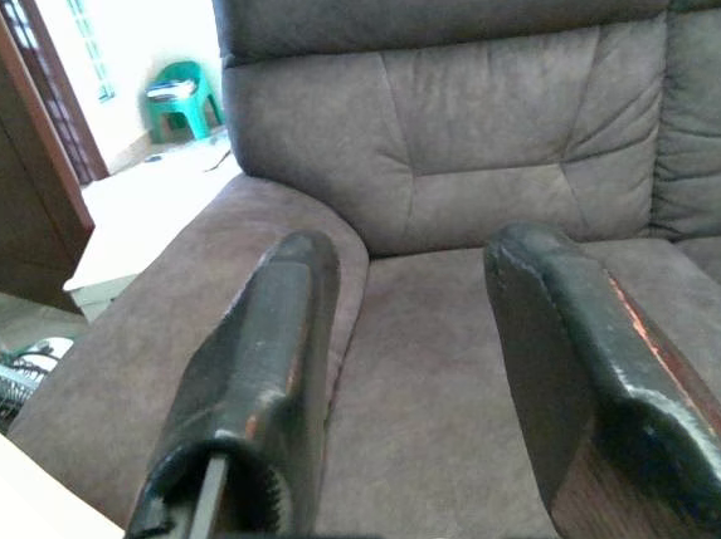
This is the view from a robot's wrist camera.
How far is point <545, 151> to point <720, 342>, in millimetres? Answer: about 340 mm
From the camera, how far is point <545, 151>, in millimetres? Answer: about 751 mm
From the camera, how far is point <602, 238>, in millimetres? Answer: about 770 mm
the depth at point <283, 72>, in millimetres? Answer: about 771 mm
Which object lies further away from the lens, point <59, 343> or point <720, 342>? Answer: point <59, 343>
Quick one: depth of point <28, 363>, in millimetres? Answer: about 676 mm
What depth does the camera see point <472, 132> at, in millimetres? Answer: about 747 mm
